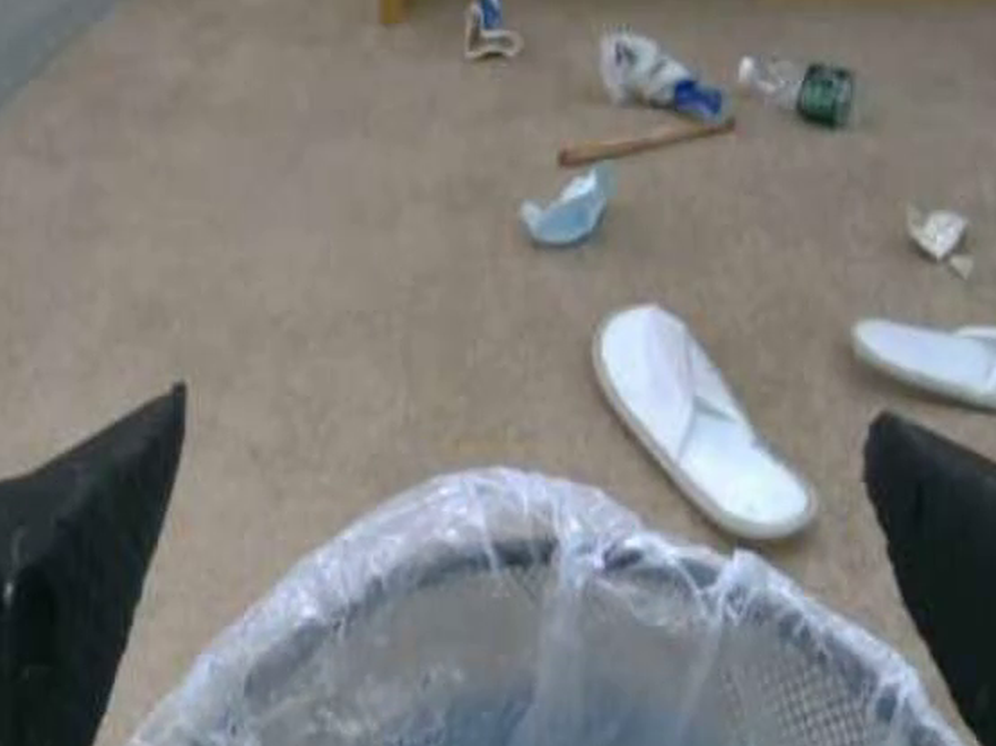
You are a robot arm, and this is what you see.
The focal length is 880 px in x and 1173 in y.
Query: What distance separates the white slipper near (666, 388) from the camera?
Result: About 0.754 m.
